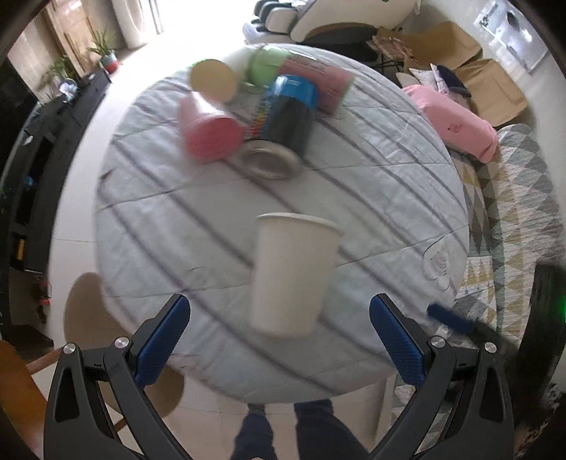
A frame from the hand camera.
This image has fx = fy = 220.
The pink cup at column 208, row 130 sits 18.8 cm from the camera.
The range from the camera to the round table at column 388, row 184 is 24.4 cm.
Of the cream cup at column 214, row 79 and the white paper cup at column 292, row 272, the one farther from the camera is the cream cup.
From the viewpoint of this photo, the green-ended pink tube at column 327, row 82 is 21.1 cm away.
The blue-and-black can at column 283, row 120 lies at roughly 18.5 cm from the camera.
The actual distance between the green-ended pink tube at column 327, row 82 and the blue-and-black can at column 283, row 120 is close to 9.5 cm.
